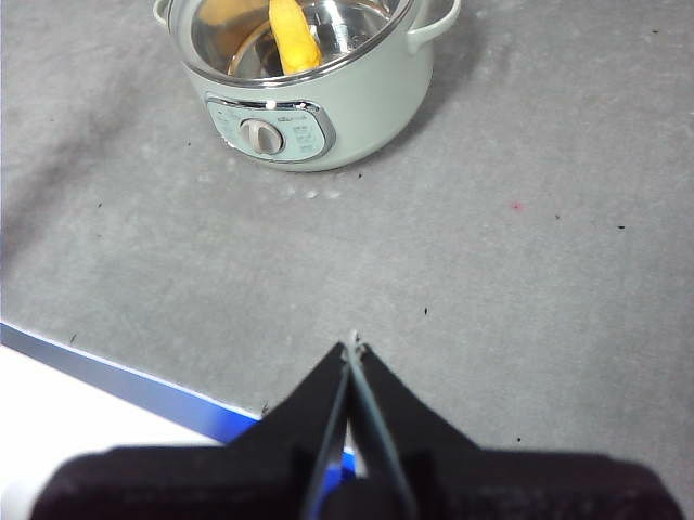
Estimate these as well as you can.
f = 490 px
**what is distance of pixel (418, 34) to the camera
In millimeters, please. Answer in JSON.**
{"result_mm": 413}

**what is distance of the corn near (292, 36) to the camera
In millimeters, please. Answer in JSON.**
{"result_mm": 489}

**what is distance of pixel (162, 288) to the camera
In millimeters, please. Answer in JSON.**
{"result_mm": 494}

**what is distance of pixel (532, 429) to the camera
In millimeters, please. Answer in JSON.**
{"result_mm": 372}

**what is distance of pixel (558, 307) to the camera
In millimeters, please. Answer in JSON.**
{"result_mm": 408}

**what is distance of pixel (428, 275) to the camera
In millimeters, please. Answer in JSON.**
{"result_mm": 445}

